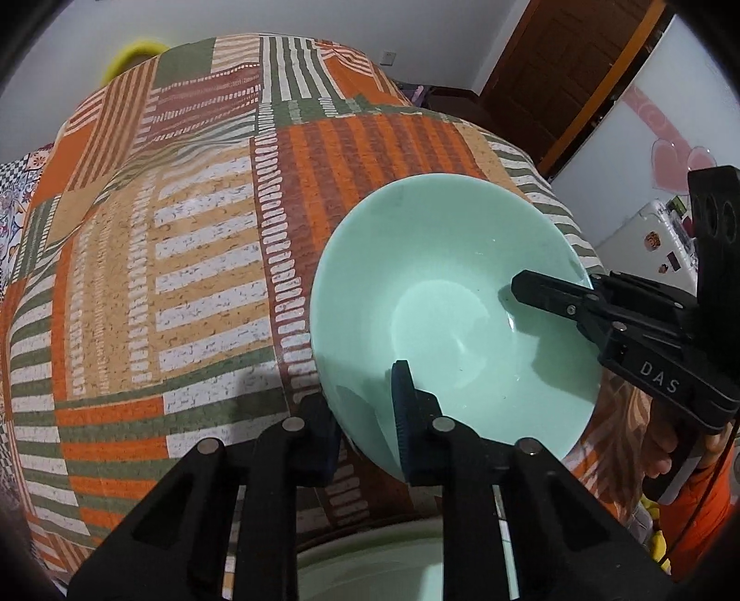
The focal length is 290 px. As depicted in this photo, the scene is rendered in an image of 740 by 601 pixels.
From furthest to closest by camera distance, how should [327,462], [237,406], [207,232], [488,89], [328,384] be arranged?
[488,89] > [207,232] > [237,406] > [328,384] > [327,462]

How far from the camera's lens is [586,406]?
11.2 centimetres

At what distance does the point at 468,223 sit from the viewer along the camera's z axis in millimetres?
141

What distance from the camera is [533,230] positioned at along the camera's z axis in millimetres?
134

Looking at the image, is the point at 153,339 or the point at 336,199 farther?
the point at 336,199

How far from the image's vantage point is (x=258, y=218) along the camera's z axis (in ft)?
0.53

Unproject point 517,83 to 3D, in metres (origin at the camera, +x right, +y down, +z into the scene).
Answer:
(0.986, -1.457, 1.320)

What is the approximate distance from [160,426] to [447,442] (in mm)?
146

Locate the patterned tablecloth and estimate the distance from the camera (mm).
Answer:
(185, 259), 147 mm

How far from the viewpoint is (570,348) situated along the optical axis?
0.13 meters

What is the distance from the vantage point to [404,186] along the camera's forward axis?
121 mm

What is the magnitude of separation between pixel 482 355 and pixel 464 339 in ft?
0.05

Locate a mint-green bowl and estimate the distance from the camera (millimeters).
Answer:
(444, 301), 153 millimeters

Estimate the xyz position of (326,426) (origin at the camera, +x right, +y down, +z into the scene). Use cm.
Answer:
(-1.3, 3.8, 7.9)

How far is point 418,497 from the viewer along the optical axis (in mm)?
116

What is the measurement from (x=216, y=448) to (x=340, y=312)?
0.07 m

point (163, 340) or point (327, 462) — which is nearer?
point (327, 462)

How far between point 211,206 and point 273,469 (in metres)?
0.17

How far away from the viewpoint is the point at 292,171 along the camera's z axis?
6.83 inches

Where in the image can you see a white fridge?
(648, 241)

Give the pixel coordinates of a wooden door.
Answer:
[555,70]
